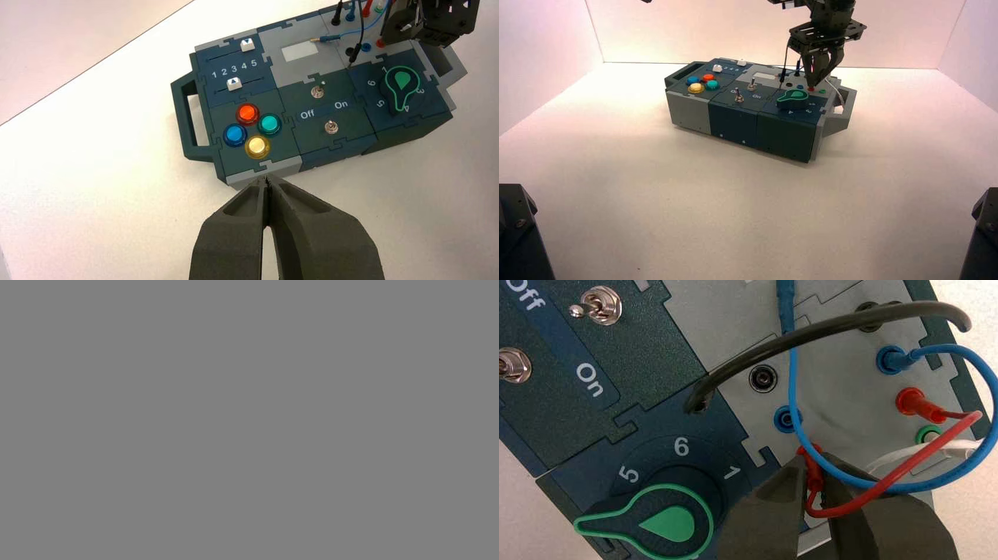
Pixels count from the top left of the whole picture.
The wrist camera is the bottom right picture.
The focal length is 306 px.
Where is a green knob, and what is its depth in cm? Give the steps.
Position in the image: (649, 522)
Edge pixels: (605, 501), (711, 537)
Apparent span = √((711 - 605)² + (537 - 501)²) = 112 px
Physical span ≈ 5.5 cm
Distance from the camera = focal length × physical span / apparent span = 306 × 5.5 / 112 = 15.0 cm
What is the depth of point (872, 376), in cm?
14.6
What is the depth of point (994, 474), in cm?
25.4
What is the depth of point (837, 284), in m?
0.136
